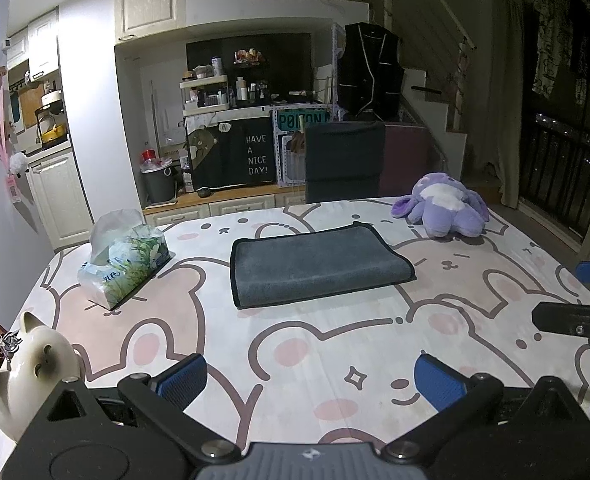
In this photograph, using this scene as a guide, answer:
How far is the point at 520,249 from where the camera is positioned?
1.959 ft

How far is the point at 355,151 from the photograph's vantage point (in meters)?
1.386

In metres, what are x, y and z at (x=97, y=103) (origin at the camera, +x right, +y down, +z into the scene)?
(-1.340, -0.981, 1.704)

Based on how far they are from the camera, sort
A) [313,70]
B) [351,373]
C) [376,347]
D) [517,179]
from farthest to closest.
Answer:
1. [517,179]
2. [313,70]
3. [376,347]
4. [351,373]

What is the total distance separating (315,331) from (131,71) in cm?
238.9

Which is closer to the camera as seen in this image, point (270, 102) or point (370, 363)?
point (370, 363)

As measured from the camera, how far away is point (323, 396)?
33.3 cm

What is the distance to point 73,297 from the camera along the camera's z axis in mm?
514

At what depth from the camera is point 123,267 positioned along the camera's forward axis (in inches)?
19.23

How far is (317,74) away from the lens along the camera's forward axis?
88.03 inches

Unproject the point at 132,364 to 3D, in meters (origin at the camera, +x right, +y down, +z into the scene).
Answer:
(-0.234, 0.168, 0.378)

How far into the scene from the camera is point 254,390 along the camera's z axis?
0.345m

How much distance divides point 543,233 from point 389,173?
1.591 meters

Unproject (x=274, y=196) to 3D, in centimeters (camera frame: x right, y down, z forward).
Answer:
(-15.5, -32.1, 231.8)

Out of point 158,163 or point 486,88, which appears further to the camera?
point 486,88

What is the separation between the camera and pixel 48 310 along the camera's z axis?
18.90 inches

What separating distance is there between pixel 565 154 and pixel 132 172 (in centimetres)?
355.4

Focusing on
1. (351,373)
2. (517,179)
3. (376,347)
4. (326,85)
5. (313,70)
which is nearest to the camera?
(351,373)

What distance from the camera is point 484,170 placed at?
2.879 meters

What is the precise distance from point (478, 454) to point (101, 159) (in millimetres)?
2430

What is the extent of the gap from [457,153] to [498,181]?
729 mm

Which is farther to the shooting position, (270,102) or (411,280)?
(270,102)

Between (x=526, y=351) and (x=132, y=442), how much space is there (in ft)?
1.643
